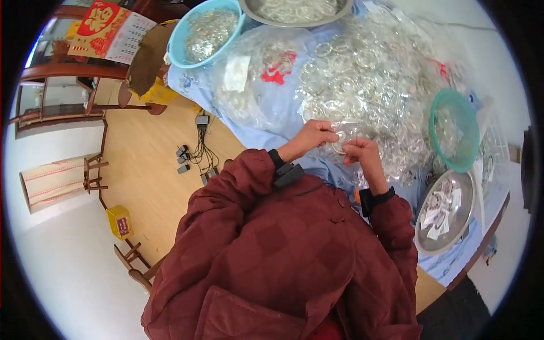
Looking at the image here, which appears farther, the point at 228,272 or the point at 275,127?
the point at 275,127

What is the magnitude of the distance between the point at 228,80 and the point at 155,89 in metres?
0.646

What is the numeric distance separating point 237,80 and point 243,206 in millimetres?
394

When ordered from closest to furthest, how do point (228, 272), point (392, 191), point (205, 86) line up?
point (228, 272) → point (392, 191) → point (205, 86)

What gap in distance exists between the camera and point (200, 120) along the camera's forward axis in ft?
4.629

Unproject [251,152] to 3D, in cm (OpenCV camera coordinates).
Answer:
(-4.1, -3.4, 37.1)

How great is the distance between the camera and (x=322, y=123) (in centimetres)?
37.8

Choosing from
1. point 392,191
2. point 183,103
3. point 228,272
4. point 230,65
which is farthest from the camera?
point 183,103

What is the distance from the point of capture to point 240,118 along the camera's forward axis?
497mm

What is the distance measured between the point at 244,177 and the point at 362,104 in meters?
0.371

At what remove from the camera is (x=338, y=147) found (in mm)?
394

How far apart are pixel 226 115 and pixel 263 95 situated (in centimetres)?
14.2

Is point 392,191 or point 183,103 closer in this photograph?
point 392,191

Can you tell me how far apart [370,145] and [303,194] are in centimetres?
19.1

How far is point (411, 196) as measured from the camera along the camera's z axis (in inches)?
17.89

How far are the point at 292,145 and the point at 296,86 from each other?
0.248m

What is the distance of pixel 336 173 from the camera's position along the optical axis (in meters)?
0.516

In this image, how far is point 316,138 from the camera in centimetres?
36.7

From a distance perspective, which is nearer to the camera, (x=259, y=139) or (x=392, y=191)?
(x=392, y=191)

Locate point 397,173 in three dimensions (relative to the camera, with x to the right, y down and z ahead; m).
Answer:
(0.412, 0.014, 0.455)

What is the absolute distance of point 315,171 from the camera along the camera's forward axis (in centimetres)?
51.5

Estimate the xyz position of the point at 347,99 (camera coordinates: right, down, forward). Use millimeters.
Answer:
(216, -196, 431)

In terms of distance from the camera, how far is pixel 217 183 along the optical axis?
0.338m
